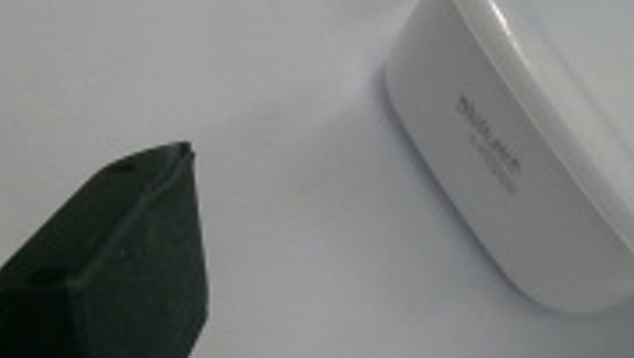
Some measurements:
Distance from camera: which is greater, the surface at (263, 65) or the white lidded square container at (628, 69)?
the surface at (263, 65)
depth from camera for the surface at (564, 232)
7.7 inches
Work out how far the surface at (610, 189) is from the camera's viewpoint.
6.8 inches
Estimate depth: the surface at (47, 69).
8.3 inches
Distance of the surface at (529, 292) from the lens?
8.7 inches
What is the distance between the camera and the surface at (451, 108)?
8.2 inches
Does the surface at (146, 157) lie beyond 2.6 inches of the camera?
yep
